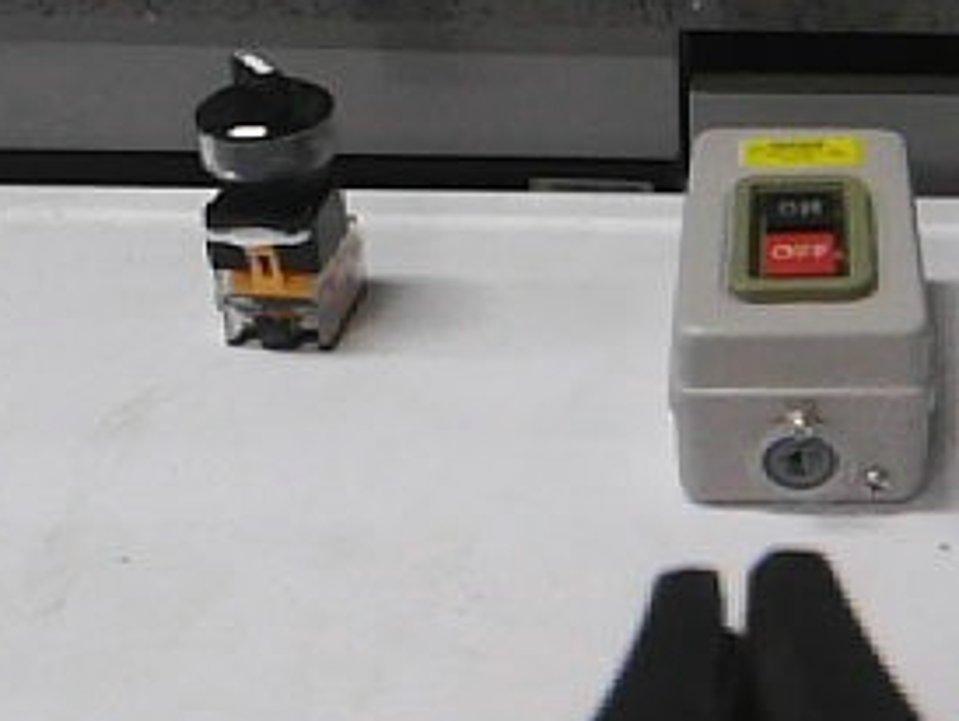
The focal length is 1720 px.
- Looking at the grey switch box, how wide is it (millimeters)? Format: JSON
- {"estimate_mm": 55}
